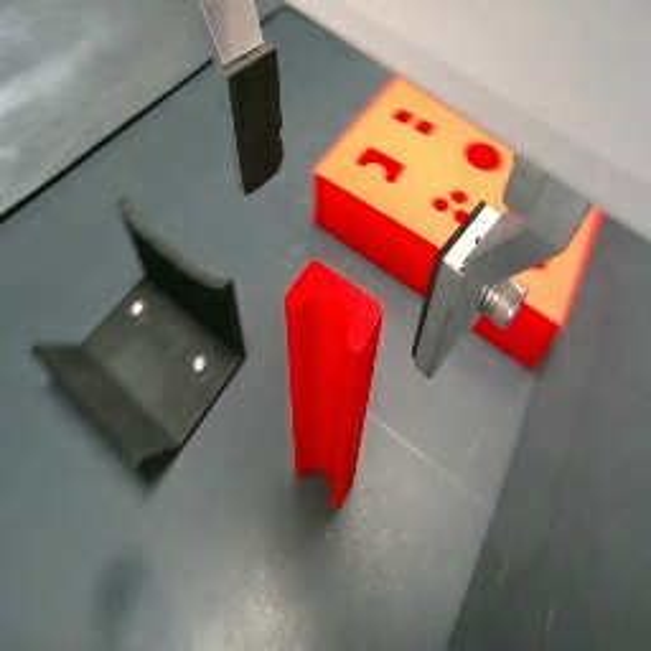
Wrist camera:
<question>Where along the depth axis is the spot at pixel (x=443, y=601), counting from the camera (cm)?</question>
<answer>Approx. 26 centimetres.</answer>
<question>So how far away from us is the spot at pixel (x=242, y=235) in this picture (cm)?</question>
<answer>Approx. 40 centimetres.</answer>
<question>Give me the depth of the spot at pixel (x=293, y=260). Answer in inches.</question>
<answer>Approx. 15 inches.</answer>
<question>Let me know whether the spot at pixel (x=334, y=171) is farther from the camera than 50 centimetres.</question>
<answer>No.</answer>
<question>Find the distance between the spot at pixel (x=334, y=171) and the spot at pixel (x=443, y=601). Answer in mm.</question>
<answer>Approx. 276 millimetres.</answer>
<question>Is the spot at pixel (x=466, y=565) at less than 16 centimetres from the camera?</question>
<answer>No.</answer>
